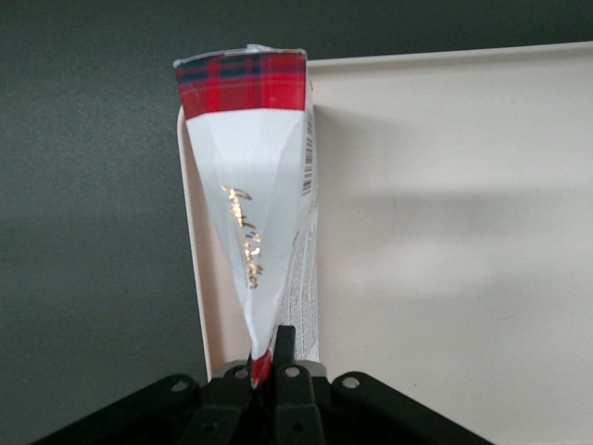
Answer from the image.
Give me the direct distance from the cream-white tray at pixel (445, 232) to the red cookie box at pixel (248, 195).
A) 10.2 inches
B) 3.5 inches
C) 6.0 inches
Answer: C)
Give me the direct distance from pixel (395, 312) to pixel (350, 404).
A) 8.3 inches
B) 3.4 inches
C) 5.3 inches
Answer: C)
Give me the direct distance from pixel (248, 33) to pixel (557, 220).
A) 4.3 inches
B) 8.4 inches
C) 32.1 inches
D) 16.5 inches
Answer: B)
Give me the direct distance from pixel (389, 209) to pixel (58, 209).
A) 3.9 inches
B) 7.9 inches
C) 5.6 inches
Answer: B)
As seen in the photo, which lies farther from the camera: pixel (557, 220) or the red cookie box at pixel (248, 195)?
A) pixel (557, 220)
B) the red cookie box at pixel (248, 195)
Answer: A)
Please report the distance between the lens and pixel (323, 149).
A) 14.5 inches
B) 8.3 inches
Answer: B)
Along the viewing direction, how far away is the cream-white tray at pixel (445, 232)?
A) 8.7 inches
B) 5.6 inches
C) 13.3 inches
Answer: A)
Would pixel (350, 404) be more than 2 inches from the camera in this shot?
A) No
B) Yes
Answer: B)
